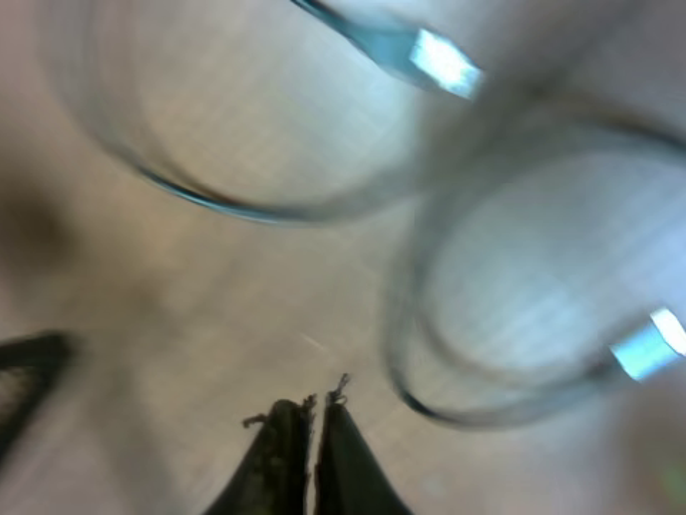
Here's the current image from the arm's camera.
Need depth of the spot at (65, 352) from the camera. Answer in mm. About 209 millimetres.
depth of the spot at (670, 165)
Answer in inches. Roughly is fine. Roughly 7 inches.
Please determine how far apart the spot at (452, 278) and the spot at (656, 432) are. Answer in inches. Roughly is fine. It comes to 5 inches.
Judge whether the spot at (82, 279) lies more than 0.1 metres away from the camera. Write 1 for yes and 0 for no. 1
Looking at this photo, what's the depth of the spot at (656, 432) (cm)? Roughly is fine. 23 centimetres from the camera.
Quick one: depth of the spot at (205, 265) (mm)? Close to 242 millimetres.
